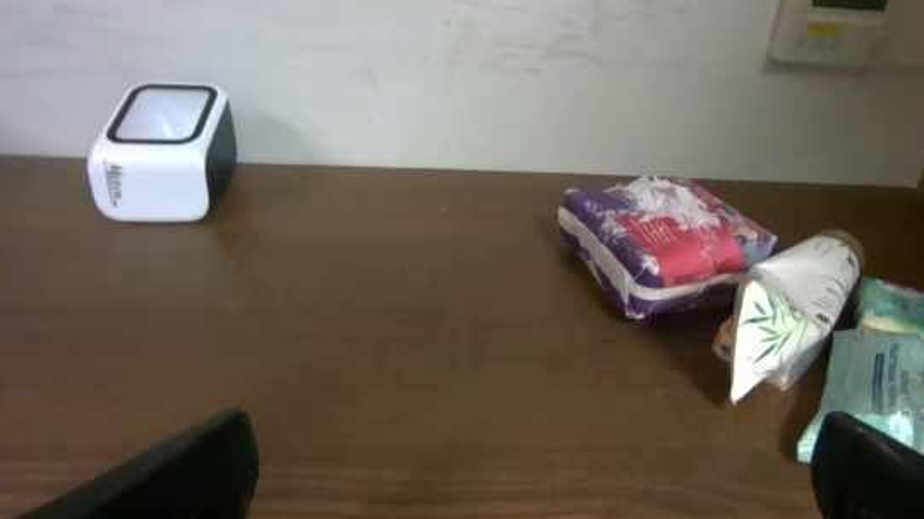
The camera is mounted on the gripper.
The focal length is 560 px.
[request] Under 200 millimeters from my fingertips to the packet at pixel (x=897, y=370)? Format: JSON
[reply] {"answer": false}
